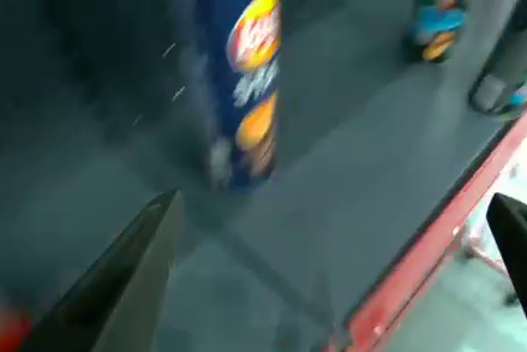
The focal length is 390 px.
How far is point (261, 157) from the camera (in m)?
0.343
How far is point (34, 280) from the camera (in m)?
0.316
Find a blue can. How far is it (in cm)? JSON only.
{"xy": [235, 23], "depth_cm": 23.0}
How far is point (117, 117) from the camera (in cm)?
38.4
